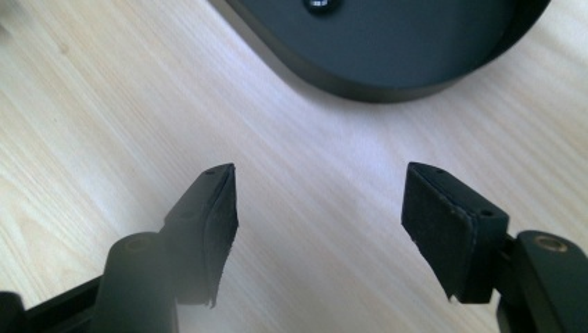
Question: Find the depth of the point at (193,253). Measure in centimetres.
Answer: 6.8 centimeters

Question: Distance of the point at (193,253) relative to the point at (529,239), in centimetres?
Answer: 7.3 centimeters

Question: the depth at the point at (53,264), in centimetres?
Answer: 16.6 centimeters

Question: How far off is the point at (194,53) from whoever took this picture, in centimetres?
Answer: 16.9 centimeters

Question: What's the camera depth reading for the point at (78,103), in centimetres?
Answer: 17.0 centimeters

